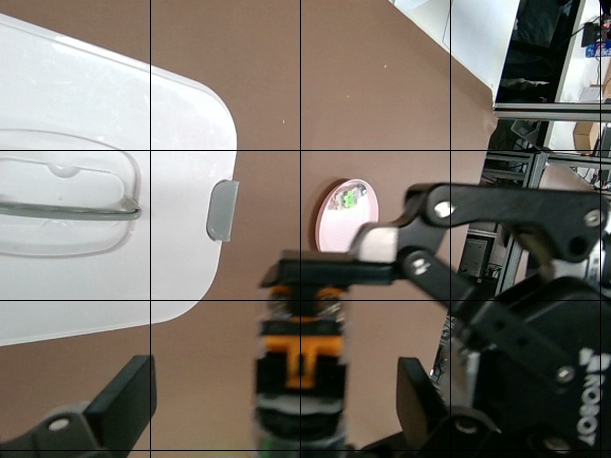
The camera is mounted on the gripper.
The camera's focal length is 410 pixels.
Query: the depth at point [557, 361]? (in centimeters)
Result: 16.0
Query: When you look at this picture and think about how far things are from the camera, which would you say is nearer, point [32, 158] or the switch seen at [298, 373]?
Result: switch seen at [298, 373]
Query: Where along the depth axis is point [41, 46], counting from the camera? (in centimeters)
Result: 28.3
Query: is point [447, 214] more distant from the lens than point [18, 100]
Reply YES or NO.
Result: NO
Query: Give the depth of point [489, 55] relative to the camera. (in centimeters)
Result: 113.3
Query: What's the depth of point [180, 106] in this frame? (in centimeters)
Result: 36.7
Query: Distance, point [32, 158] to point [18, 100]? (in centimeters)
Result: 4.1
